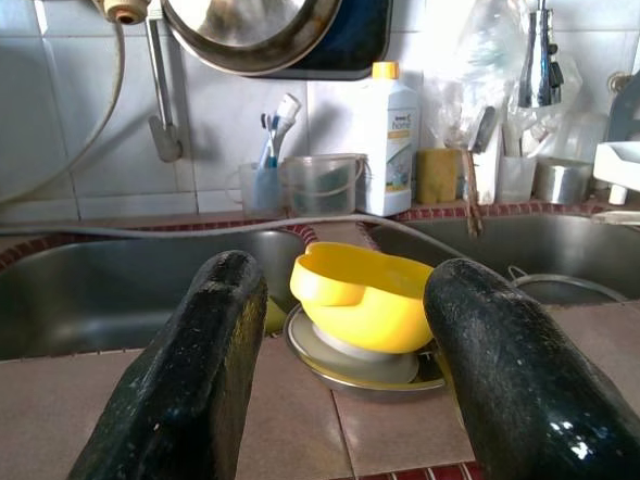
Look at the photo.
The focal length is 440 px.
Am I right that pixel (535,252) is closer to the camera than pixel (16,416), or not?
1: No 2: Yes
Answer: 1
At what distance from the camera does pixel (249,115) appear?
1: 26.9 inches 2: 41.3 inches 3: 63.2 inches
Answer: 1
In this photo, does pixel (526,30) lie less than 30 inches from the point the shot was taken from?
1: No 2: Yes
Answer: 2
How far does pixel (130,194) lie from the point of view of this shot?
1: 13.1 inches 2: 6.3 inches 3: 27.3 inches
Answer: 3
Looking at this photo, what's the depth of pixel (359,161)?
1: 25.4 inches 2: 90.5 inches 3: 59.2 inches 4: 38.8 inches
Answer: 1
Looking at this photo, what's the depth of pixel (68,200)?
1: 83.2 inches 2: 15.1 inches 3: 47.2 inches 4: 26.7 inches
Answer: 4
Taking depth into account, what's the distance between pixel (249,115) and pixel (130,194)?
1: 13.1 inches 2: 9.0 inches
Answer: 2
